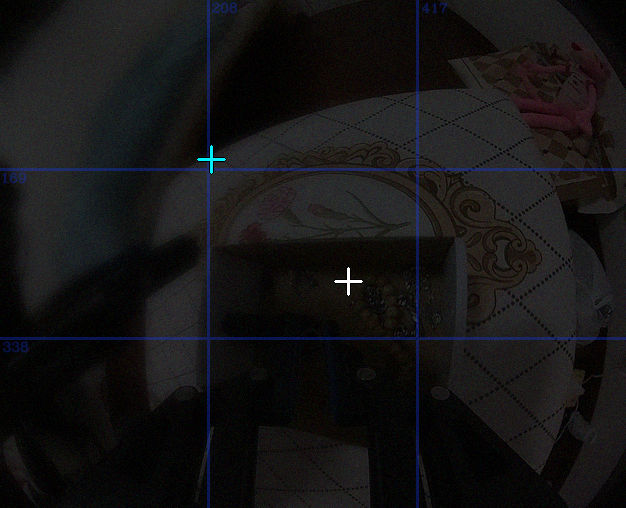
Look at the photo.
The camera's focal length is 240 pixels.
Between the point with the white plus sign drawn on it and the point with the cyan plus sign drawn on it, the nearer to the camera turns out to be the point with the white plus sign drawn on it.
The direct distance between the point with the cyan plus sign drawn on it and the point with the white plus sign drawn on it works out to thirty centimetres.
